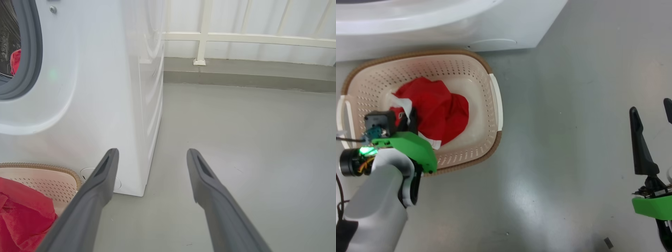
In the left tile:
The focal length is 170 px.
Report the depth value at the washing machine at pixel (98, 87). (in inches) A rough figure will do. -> about 10 inches
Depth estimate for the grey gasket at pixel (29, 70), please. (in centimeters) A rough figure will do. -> about 26 centimeters
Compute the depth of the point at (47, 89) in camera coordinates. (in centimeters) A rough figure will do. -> about 29 centimeters
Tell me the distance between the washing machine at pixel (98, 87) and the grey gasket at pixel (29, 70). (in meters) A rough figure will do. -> about 0.13 meters
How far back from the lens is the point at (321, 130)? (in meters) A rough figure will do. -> about 0.77 meters
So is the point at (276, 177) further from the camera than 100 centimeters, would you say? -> no
